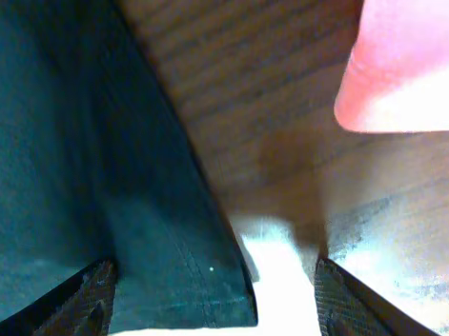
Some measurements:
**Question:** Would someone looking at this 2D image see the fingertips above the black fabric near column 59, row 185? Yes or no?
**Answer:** No.

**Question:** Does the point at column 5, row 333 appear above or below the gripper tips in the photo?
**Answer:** Below.

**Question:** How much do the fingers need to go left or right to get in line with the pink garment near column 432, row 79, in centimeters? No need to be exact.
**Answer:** 4 centimeters to the right.

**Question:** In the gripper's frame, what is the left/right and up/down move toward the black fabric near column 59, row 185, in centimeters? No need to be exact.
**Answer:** 5 centimeters to the left, 3 centimeters up.

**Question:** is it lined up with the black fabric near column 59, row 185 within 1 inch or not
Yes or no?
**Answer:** No.

